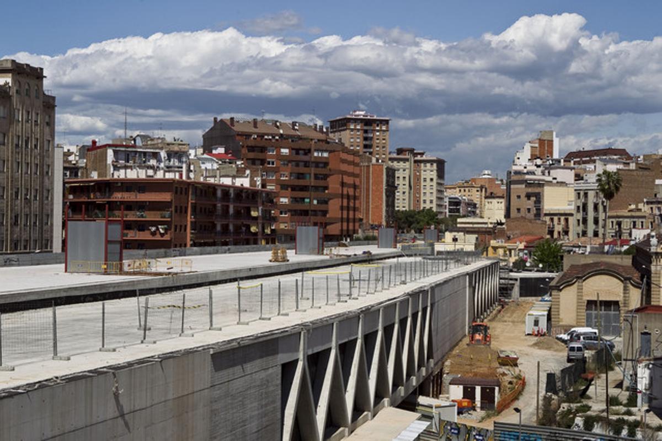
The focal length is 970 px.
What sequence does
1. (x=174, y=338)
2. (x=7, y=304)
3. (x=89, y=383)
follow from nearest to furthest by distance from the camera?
(x=89, y=383) → (x=174, y=338) → (x=7, y=304)

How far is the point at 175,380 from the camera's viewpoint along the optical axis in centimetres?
2256

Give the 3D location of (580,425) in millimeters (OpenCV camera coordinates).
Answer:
(10371, 8557, 40406)

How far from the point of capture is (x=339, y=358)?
33.6 m

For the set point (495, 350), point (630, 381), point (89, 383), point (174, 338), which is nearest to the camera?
point (89, 383)

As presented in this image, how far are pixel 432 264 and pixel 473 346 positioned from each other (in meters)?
11.2

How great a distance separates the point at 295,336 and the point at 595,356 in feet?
109

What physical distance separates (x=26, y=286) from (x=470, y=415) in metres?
23.1

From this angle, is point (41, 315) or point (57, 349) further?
point (41, 315)

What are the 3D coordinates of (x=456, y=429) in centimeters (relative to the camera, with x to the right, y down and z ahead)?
(504, 839, 3900)

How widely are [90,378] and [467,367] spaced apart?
42.3m

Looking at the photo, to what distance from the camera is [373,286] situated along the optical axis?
49719 millimetres

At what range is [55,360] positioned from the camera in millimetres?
21469

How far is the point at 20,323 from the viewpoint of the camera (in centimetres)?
2552

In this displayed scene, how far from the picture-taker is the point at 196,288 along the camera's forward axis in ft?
153

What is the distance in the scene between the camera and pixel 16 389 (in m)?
18.1

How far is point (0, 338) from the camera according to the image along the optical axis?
20703 millimetres

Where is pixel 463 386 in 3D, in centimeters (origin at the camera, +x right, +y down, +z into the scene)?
(705, 885, 5181)

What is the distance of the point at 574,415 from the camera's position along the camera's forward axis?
4288 cm

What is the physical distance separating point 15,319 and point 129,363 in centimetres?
660

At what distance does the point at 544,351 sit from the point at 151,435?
50.6 meters

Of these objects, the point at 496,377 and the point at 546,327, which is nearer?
the point at 496,377
